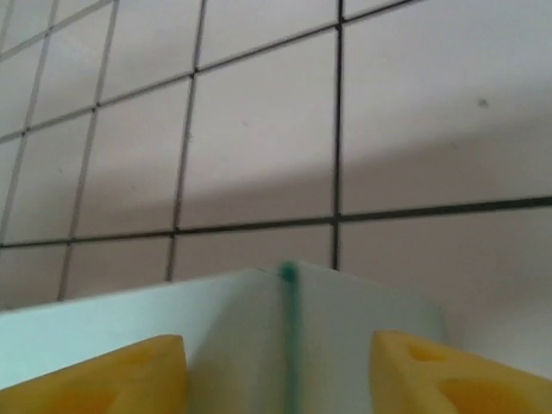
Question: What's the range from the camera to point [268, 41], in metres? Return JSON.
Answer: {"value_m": 0.257}

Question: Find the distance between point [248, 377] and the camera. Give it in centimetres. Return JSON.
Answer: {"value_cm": 9.0}

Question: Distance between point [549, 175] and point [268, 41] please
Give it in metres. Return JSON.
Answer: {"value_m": 0.159}

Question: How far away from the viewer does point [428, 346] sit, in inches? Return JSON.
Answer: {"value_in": 3.3}

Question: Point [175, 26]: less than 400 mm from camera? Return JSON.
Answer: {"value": true}

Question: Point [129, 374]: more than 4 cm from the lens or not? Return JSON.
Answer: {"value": true}

